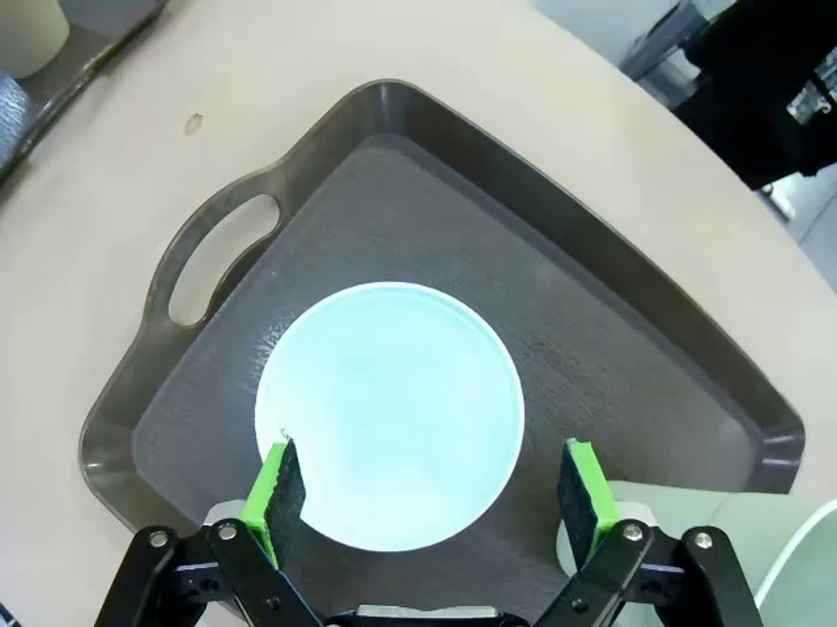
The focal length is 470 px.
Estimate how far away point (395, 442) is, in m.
0.190
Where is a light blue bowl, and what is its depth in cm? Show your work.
Location: (390, 416)
Opposite edges: (317, 302), (466, 527)
Size in pixels = sqrt((466 - 317)**2 + (527 - 302)**2) = 270 px
Actual size ~ 11.3 cm
Depth = focal length * actual size / size in pixels = 470 * 11.3 / 270 = 19.7 cm
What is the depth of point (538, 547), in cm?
24.4
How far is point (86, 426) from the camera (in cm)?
19.9
